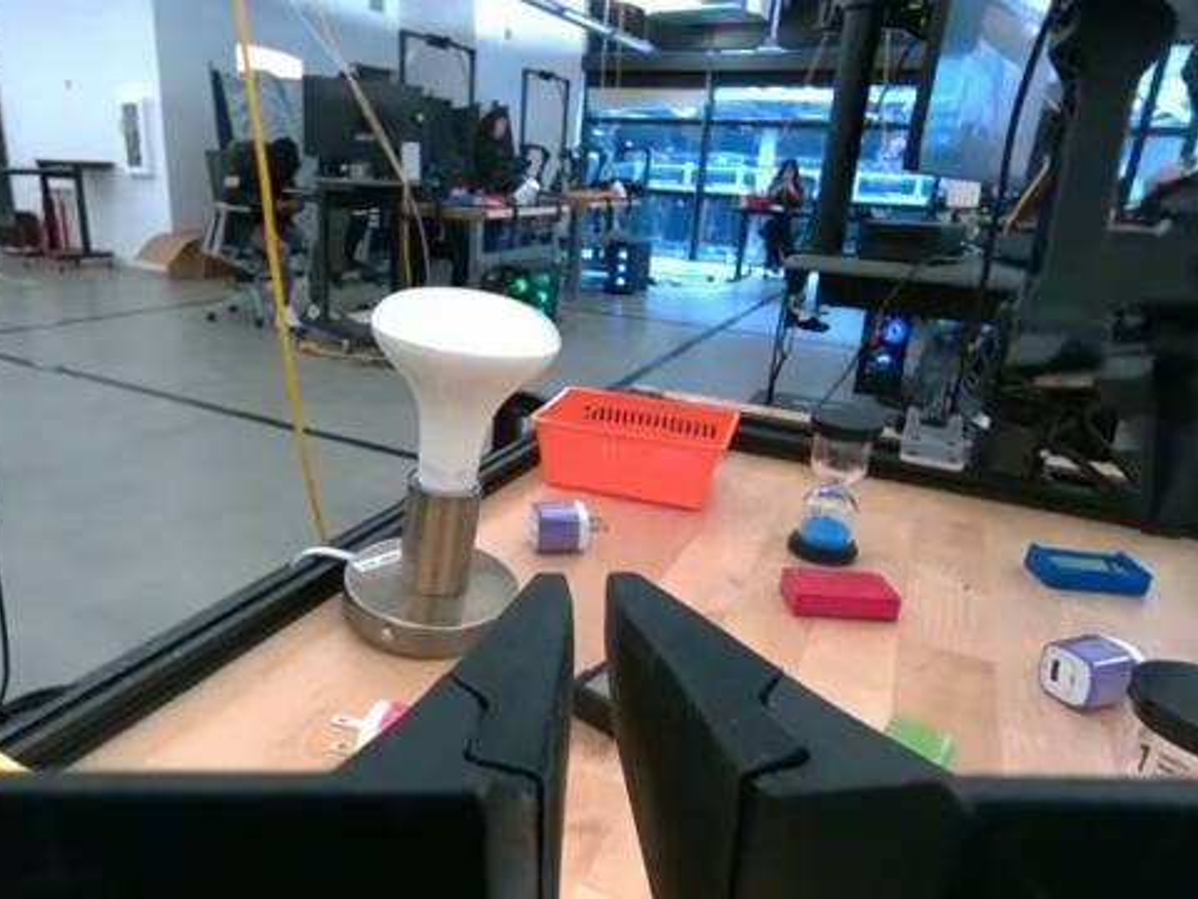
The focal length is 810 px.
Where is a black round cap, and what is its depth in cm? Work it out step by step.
Position in the image: (842, 423)
Endpoints: (812, 423), (884, 423)
Span in the image = 884 - 812 = 72 px
Real span ≈ 4.6 cm
Depth = focal length * real span / span in the image = 810 * 4.6 / 72 = 51.7 cm
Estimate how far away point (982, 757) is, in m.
0.37
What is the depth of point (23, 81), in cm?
545.2
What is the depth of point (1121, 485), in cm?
65.4
